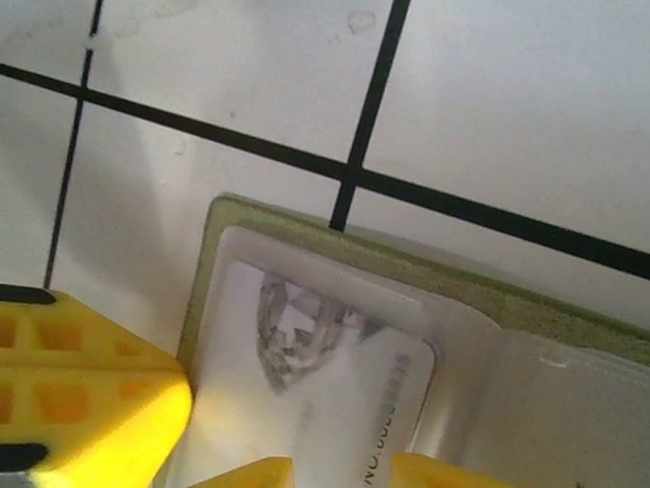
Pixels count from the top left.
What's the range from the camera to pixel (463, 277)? 102 mm
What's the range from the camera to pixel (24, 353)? 115 mm
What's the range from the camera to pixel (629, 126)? 89 mm
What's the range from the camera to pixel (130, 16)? 158 mm
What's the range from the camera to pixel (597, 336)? 89 mm
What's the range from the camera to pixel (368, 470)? 102 mm
